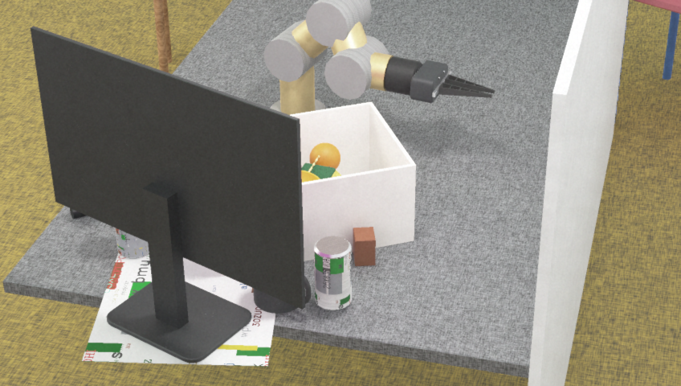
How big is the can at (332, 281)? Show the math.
Physical span ≈ 13.2 cm
Endpoints: (332, 236), (332, 310)
Span in pixels = 310 - 236 = 74 px
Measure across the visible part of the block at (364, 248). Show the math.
Physical span ≈ 7.1 cm
Endpoints: (364, 227), (364, 265)
Span in pixels = 265 - 227 = 38 px
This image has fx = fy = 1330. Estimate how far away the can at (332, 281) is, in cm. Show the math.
Depth = focal length × physical span / span in pixels = 1330 × 13.2 / 74 = 237.2 cm
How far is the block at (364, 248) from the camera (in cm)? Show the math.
Depth = focal length × physical span / span in pixels = 1330 × 7.1 / 38 = 248.5 cm
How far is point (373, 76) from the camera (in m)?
2.718
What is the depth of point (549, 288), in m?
2.170
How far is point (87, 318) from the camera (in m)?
3.388
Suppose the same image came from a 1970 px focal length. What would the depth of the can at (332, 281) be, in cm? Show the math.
Depth = focal length × physical span / span in pixels = 1970 × 13.2 / 74 = 351.4 cm
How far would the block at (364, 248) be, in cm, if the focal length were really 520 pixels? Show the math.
Depth = focal length × physical span / span in pixels = 520 × 7.1 / 38 = 97.2 cm
